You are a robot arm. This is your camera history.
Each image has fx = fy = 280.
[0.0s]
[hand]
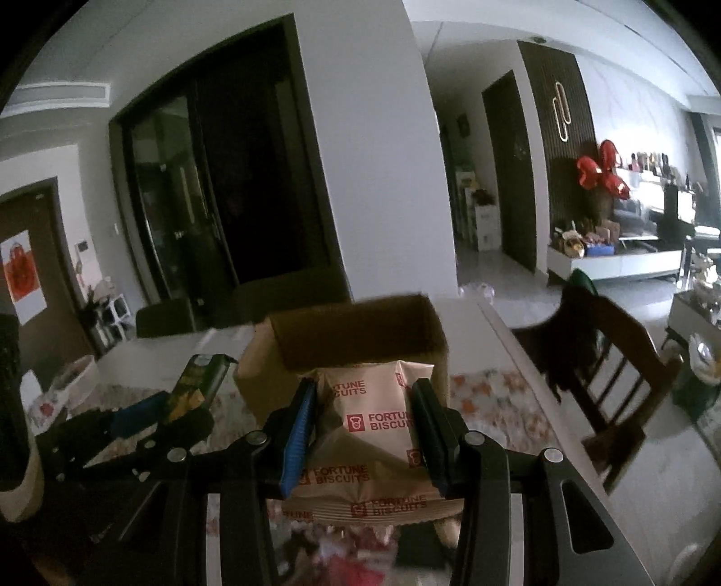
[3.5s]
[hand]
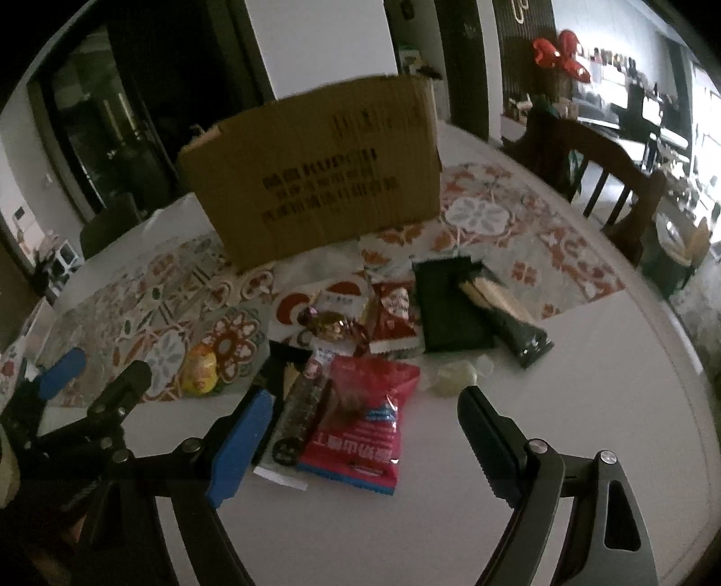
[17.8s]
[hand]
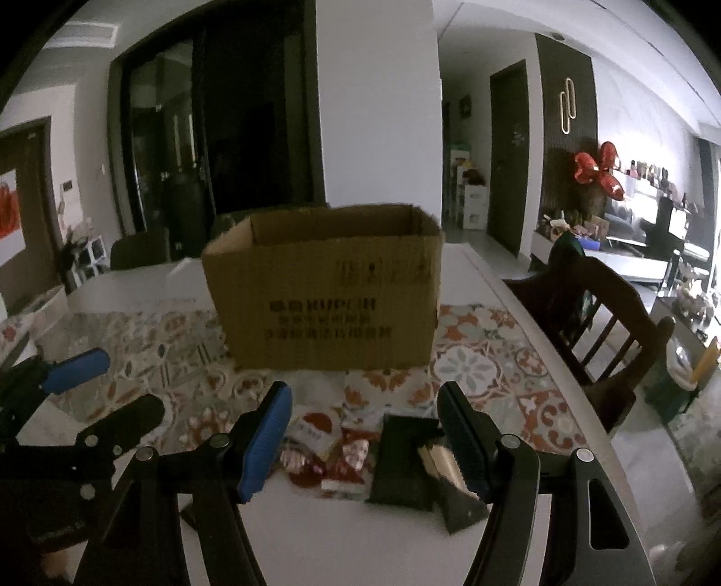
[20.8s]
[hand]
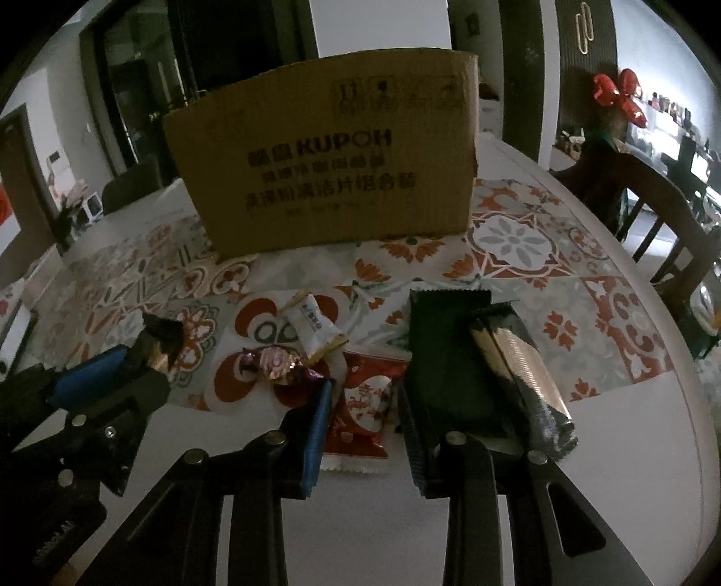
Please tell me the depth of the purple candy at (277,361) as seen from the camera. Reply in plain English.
Maybe 14.0 cm.

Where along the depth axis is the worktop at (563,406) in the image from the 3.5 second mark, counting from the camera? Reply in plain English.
About 14.0 cm.

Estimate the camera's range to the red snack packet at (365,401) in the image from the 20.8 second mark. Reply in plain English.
That's 11.6 cm.

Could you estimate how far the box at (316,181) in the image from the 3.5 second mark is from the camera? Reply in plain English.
Roughly 22.6 cm.

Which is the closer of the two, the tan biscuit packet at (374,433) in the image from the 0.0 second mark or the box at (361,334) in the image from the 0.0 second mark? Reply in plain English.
The tan biscuit packet, I think.

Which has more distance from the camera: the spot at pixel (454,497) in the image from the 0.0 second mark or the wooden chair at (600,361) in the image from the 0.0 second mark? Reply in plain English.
The wooden chair at (600,361) in the image from the 0.0 second mark, by depth.

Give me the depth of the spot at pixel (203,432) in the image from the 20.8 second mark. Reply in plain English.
I'd estimate 13.0 cm.

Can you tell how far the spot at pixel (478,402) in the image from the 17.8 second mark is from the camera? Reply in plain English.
Estimated at 25.5 cm.

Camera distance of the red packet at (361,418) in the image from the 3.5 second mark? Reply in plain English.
Roughly 14.7 cm from the viewpoint.

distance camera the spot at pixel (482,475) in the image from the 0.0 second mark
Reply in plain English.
It's 6.3 cm away.

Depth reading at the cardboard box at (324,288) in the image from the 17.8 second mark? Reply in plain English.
Roughly 24.9 cm from the viewpoint.

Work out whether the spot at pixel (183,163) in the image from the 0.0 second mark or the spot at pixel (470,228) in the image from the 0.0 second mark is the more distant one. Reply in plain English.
The more distant is the spot at pixel (470,228) in the image from the 0.0 second mark.

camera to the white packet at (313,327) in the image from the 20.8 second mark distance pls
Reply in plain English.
I'd estimate 16.0 cm.

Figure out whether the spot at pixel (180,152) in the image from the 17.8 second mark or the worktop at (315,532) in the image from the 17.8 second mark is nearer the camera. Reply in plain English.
That's the worktop at (315,532) in the image from the 17.8 second mark.

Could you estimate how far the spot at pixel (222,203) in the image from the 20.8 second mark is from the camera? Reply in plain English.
That's 19.3 cm.

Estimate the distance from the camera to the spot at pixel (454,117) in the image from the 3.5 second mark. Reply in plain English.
It's about 263.0 cm away.

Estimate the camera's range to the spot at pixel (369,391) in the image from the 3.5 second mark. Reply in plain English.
15.7 cm.

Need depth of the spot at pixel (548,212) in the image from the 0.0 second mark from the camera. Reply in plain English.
Depth: 193.6 cm.

